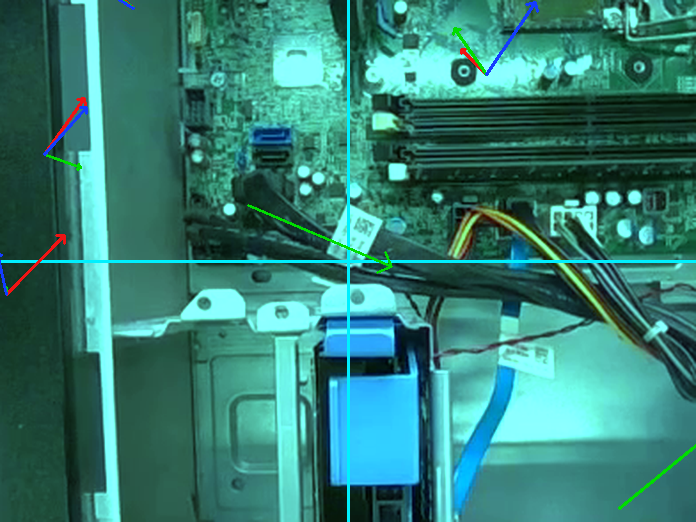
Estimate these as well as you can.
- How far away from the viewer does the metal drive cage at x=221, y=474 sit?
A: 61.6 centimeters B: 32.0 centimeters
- B
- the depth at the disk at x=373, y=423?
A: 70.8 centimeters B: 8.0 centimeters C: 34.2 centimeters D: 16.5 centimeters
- D
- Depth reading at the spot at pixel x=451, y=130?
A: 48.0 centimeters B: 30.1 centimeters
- B
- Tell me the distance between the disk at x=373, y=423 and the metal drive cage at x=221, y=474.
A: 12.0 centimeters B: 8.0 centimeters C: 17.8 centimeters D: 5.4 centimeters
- C
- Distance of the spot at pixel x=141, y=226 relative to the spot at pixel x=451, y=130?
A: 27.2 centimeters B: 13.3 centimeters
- B
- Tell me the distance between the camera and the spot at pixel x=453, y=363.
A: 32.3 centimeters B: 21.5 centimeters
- A
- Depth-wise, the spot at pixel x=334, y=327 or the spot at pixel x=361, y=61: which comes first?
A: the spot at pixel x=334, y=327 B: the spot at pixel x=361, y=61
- A
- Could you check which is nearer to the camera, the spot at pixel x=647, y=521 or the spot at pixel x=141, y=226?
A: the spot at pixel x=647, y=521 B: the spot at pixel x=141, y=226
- B
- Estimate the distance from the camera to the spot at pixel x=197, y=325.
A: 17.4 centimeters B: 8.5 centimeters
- A
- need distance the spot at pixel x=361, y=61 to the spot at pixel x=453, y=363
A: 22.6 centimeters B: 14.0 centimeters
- B
